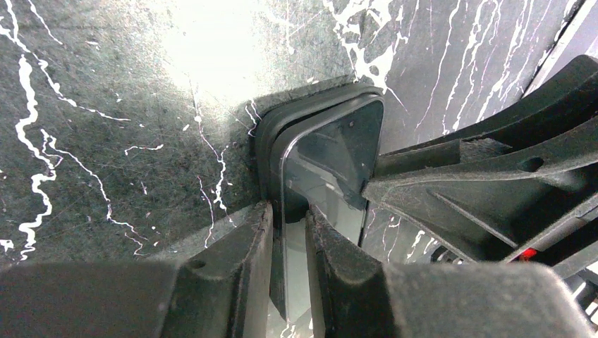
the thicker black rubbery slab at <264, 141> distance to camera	13 cm
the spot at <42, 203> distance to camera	10 cm
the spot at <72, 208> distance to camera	11 cm
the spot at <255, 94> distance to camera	13 cm
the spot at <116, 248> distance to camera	12 cm
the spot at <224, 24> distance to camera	11 cm
